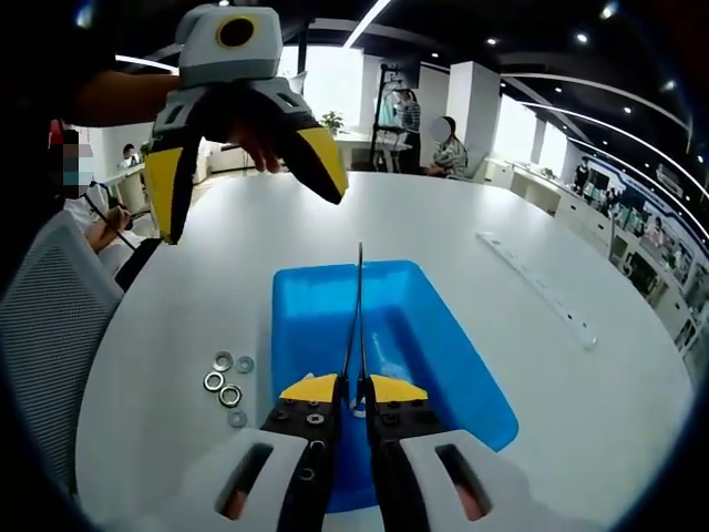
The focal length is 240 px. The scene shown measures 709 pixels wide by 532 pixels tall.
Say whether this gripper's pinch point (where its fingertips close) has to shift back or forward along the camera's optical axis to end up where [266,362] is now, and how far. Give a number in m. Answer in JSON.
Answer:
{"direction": "forward", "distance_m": 0.041}

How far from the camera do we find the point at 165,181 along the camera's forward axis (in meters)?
0.069

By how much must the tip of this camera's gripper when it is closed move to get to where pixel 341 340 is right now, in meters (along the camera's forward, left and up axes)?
(0.065, 0.016, 0.003)

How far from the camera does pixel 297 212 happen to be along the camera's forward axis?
411 mm

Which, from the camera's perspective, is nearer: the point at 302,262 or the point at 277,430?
the point at 277,430

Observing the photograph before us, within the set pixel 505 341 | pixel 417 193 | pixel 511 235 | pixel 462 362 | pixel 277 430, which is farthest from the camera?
pixel 417 193

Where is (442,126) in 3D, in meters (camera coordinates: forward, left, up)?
(1.829, -0.829, 1.379)

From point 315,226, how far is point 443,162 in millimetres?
2040

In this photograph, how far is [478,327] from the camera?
0.700 feet

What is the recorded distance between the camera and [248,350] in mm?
173

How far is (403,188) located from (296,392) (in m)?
0.595

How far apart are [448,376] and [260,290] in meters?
0.196

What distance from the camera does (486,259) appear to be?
328 millimetres

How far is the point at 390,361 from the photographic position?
0.176 metres

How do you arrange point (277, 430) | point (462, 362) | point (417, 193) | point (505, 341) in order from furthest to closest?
point (417, 193) > point (505, 341) > point (462, 362) > point (277, 430)

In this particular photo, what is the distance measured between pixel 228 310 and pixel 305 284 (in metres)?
0.091

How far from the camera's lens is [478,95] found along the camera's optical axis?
2765 millimetres

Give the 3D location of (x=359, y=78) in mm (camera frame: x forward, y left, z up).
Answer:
(2975, -59, 3260)

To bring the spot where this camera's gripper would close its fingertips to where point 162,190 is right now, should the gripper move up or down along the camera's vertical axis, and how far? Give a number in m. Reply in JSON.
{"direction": "up", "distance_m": 0.095}

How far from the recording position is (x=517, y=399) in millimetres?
143

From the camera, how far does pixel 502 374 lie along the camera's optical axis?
166 mm

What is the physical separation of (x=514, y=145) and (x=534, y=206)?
4450 millimetres

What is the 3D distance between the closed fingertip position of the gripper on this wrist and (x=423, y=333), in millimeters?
76

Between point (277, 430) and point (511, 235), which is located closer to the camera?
point (277, 430)

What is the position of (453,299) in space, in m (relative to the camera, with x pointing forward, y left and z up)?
(0.247, -0.110, -0.033)

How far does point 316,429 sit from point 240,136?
0.673 feet

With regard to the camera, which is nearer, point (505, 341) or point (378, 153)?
point (505, 341)
